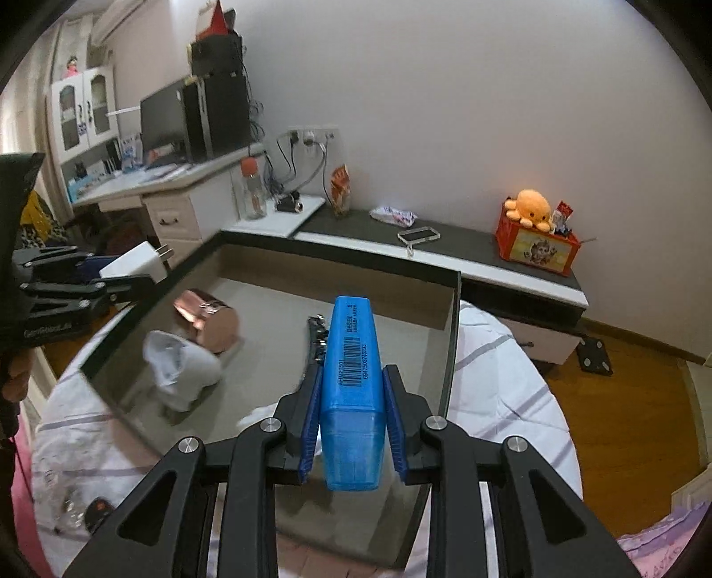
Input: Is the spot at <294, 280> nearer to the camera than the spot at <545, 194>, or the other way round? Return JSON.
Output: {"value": "spot at <294, 280>"}
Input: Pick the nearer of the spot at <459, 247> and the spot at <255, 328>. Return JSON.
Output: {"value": "spot at <255, 328>"}
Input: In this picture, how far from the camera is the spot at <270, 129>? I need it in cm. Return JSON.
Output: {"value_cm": 106.5}
